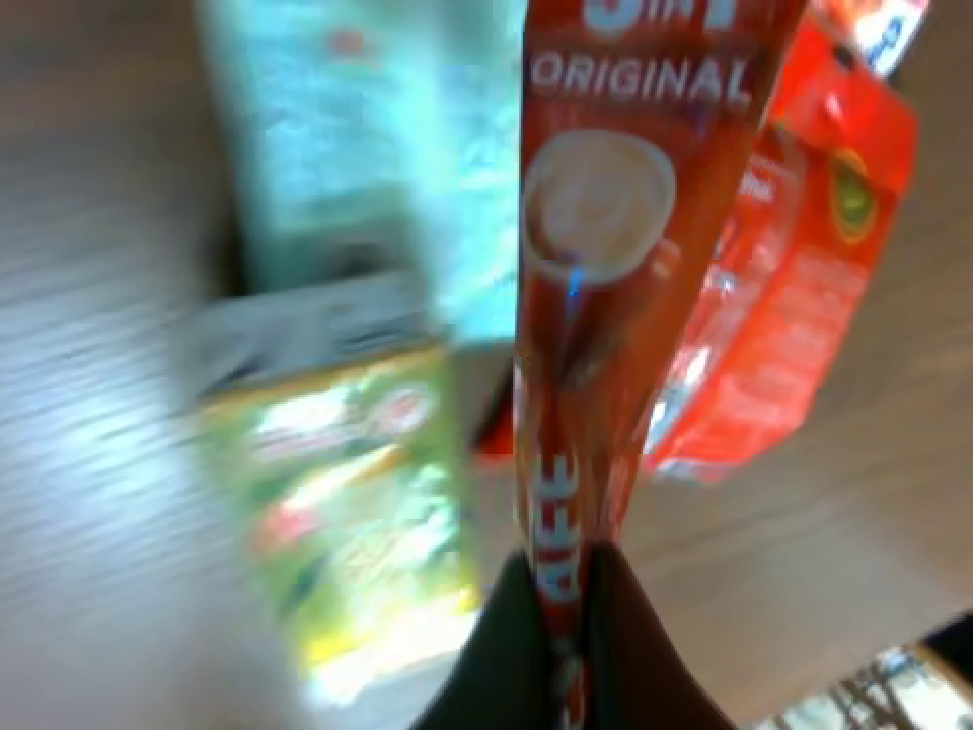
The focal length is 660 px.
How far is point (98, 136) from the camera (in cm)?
14.8
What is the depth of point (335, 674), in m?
0.20
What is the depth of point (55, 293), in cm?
15.9
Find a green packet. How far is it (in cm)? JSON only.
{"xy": [329, 443], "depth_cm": 15.0}
